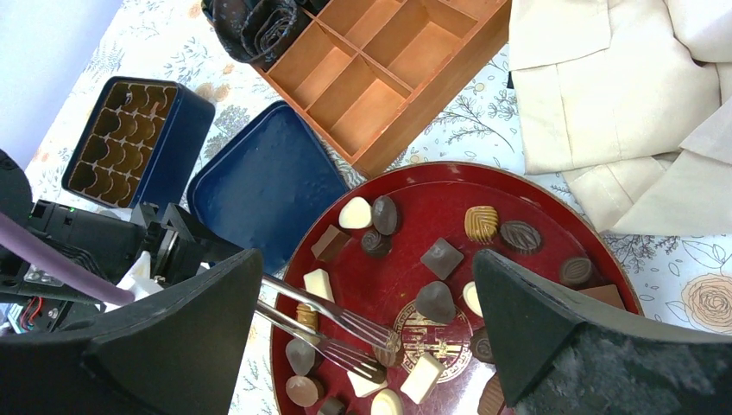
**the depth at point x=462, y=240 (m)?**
approx. 0.324 m

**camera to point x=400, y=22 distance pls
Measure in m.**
approx. 0.383 m

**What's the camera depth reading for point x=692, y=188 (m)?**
approx. 0.229 m

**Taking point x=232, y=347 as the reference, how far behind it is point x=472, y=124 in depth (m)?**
approx. 0.238 m

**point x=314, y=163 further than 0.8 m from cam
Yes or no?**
no

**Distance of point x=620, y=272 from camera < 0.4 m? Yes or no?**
yes

